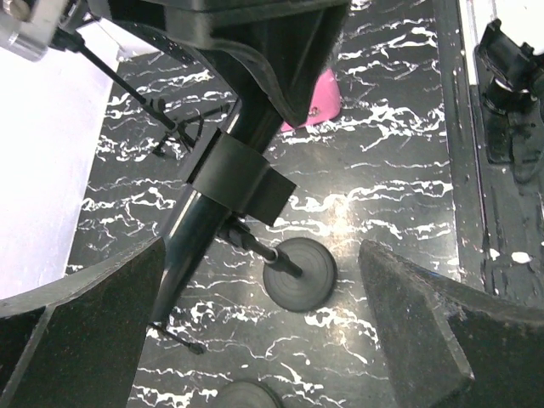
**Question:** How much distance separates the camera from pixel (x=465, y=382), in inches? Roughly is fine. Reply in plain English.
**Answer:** Its depth is about 3 in.

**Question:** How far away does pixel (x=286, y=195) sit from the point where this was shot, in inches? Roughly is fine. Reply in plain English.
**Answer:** Depth: 10 in.

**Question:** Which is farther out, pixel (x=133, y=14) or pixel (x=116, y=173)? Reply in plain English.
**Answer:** Pixel (x=116, y=173), I'd say.

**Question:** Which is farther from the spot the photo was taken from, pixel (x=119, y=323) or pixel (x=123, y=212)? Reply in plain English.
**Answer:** Pixel (x=123, y=212).

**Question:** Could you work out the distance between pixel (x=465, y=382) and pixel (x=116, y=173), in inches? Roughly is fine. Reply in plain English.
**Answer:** Roughly 29 in.

